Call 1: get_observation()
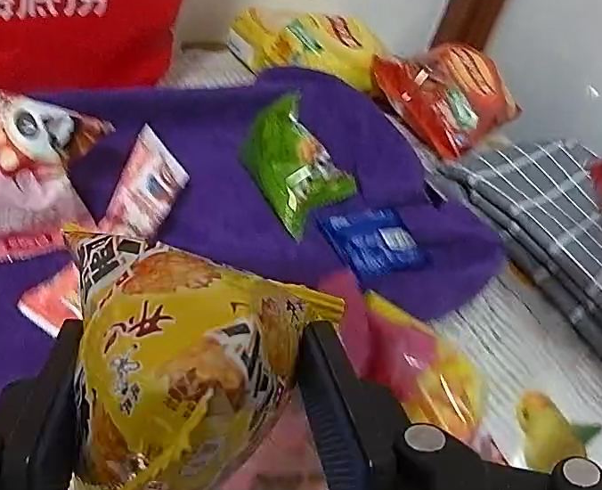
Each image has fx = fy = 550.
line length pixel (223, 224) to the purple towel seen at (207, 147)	7.8cm
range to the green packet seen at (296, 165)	33.6cm
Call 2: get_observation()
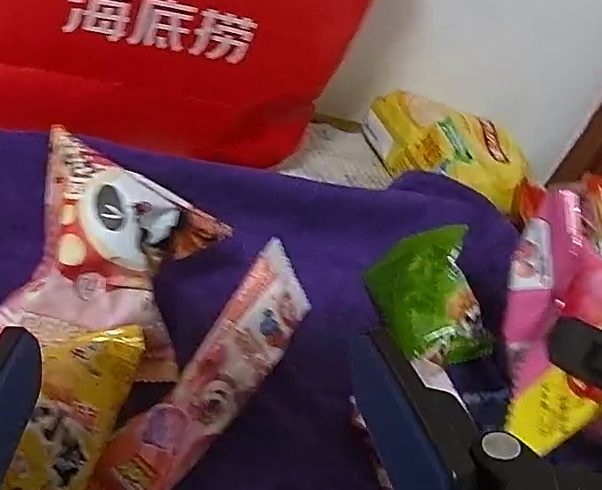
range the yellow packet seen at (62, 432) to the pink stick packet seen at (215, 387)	6.3cm
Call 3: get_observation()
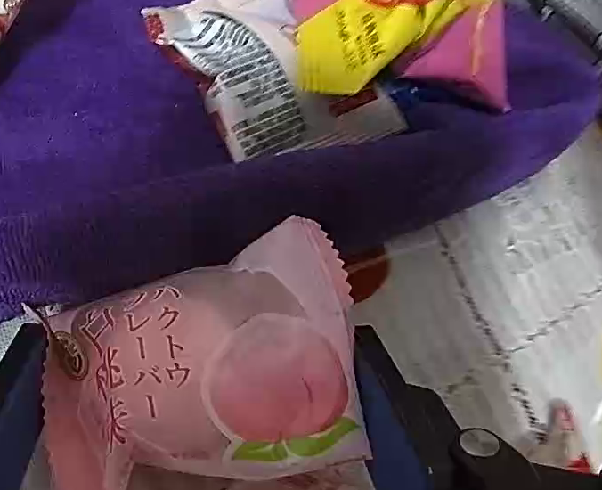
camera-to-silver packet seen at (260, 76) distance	15.8cm
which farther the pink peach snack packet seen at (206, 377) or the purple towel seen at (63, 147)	the purple towel
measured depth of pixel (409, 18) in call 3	14.0cm
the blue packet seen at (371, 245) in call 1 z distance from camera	33.4cm
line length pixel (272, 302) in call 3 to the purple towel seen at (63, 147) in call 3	8.3cm
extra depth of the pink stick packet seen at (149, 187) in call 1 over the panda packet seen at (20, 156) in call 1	4.1cm
